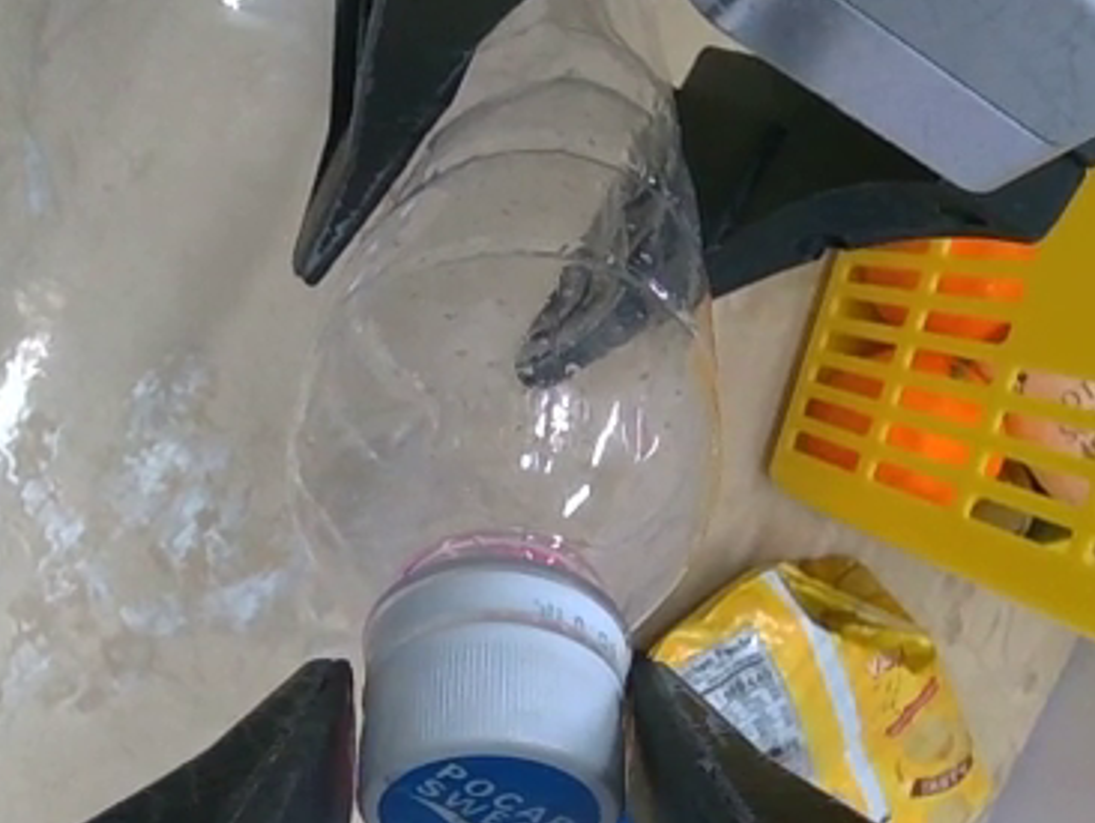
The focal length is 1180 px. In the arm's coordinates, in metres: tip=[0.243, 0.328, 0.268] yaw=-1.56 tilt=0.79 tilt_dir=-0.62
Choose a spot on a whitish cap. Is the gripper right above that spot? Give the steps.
Whitish cap: at (489, 737)
Going straight down, the gripper lands at: (485, 683)
Gap right in the image ≈ -0.012 m
Gap up in the image ≈ 0.004 m
Image right, in the arm's axes = (cos(yaw), sin(yaw)) = (cos(-1.56), sin(-1.56)) = (0.011, -1.000)
Image up, in the arm's axes = (-sin(yaw), cos(yaw)) = (1.000, 0.011)
Move = gap right × image right + gap up × image up = -0.012 × (0.011, -1.000) + 0.004 × (1.000, 0.011) = (0.004, 0.012) m
Target = tip + move = (0.243, 0.328) + (0.004, 0.012) = (0.247, 0.340) m
Distance to move = √(0.004² + 0.012²) = 0.013 m
Lined up (within 0.02 m)? 0.013 < 0.02, so yes
